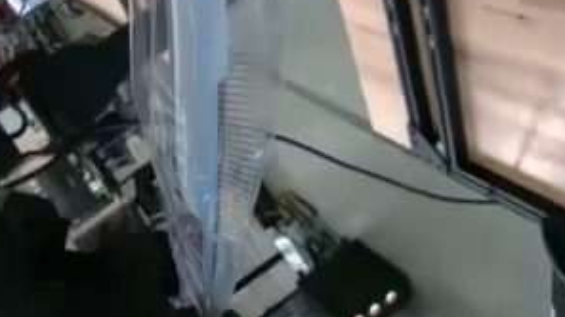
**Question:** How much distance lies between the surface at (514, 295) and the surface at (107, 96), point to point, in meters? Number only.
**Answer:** 2.632

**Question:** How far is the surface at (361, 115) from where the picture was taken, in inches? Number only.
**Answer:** 116.8

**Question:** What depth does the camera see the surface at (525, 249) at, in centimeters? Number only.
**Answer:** 254.4

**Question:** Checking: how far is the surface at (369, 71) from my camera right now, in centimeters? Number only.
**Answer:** 89.4

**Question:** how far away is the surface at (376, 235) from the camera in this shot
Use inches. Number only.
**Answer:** 145.9

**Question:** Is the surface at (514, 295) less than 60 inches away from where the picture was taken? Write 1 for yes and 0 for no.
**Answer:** 0

